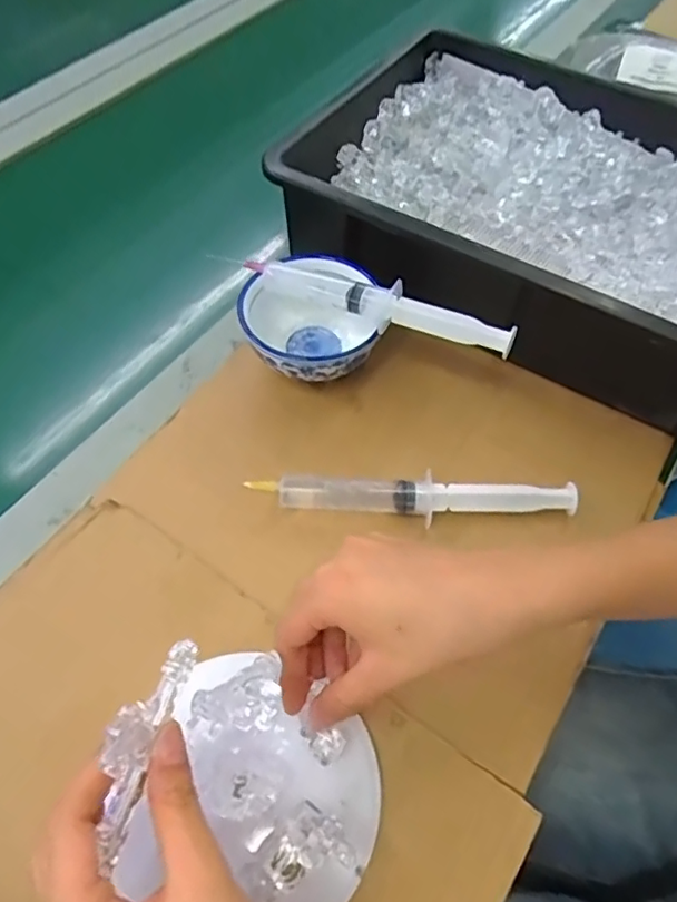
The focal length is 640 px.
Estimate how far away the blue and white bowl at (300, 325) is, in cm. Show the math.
Edges: (240, 328), (377, 328)
Actual size ≈ 9.8 cm
Apparent size = 377 − 240 = 137 px
Distance from the camera = focal length × actual size ÷ apparent size = 640 × 9.8 ÷ 137 = 45.8 cm
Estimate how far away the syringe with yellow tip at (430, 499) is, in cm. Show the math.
Edges: (279, 503), (578, 495)
Actual size ≈ 18.6 cm
Apparent size = √((578 − 279)² + (503 − 495)²) = 299 px
Distance from the camera = focal length × actual size ÷ apparent size = 640 × 18.6 ÷ 299 = 39.8 cm
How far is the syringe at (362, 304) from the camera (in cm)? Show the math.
Edges: (240, 265), (516, 330)
Actual size ≈ 19.0 cm
Apparent size = √((516 − 240)² + (330 − 265)²) = 284 px
Distance from the camera = focal length × actual size ÷ apparent size = 640 × 19.0 ÷ 284 = 42.8 cm
